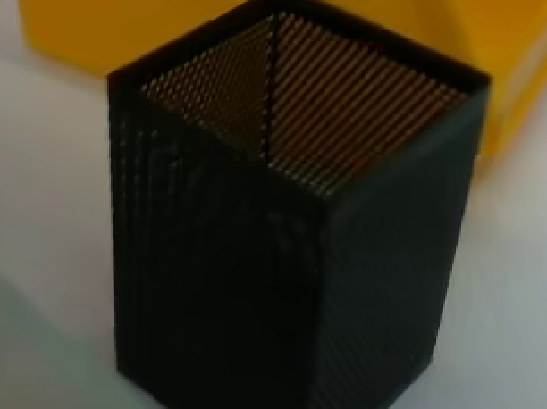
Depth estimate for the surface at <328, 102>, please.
Around 0.318 m
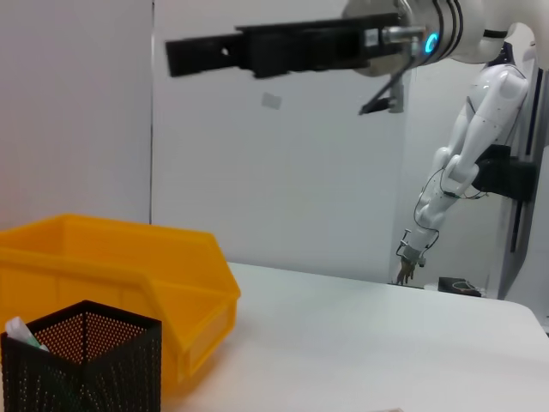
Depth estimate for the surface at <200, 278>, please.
Around 0.552 m
